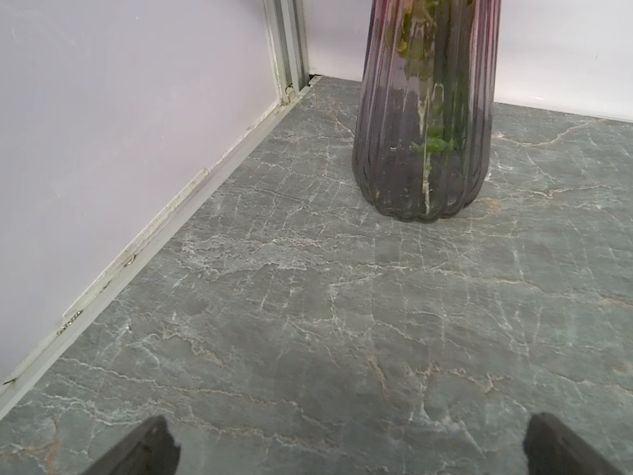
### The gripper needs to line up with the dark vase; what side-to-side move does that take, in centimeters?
right 5.3 cm

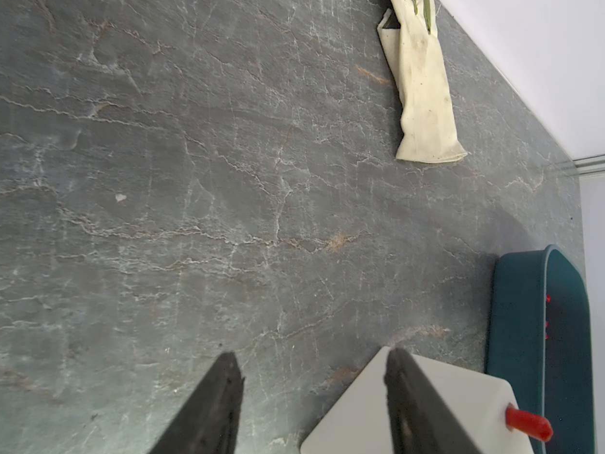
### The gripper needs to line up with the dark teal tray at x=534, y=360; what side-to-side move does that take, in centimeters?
right 24.3 cm

